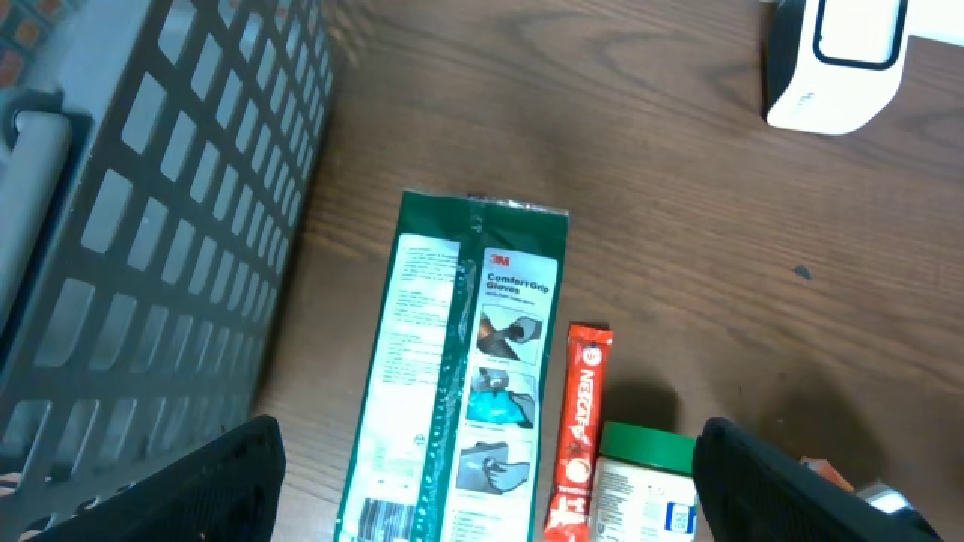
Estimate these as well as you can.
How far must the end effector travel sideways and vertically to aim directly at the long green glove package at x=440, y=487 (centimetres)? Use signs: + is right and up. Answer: (-3.1, -21.2)
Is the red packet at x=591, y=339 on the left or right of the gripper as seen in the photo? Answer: right
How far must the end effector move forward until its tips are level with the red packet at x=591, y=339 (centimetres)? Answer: 24.9
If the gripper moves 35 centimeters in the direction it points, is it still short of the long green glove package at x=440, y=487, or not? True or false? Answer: false
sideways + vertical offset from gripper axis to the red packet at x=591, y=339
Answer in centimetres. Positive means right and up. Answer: (8.3, -14.4)
